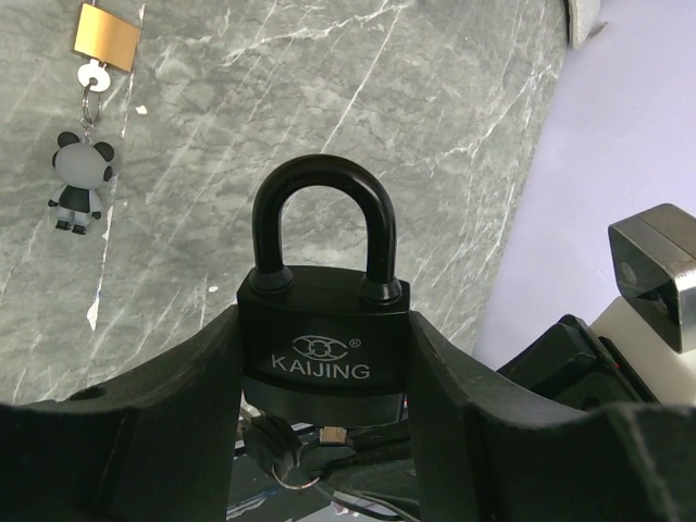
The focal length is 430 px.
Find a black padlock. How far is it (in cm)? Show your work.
Position in the image: (324, 328)
Opposite edges: (238, 290), (409, 290)
Size in pixels = 409 - 238 = 171 px
Physical size ≈ 5.3 cm
Distance from the camera = focal length * physical size / size in pixels = 430 * 5.3 / 171 = 13.3 cm
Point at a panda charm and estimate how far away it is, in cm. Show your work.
Position in the image: (81, 163)
Opposite edges: (66, 230), (88, 144)
Size in pixels = sqrt((88 - 66)^2 + (230 - 144)^2) = 89 px
Physical size ≈ 5.4 cm
Distance from the camera = focal length * physical size / size in pixels = 430 * 5.4 / 89 = 26.1 cm
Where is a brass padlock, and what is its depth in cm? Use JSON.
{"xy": [107, 38], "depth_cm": 23.6}
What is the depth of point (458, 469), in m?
0.074
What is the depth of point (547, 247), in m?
0.699
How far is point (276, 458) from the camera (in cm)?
19.5
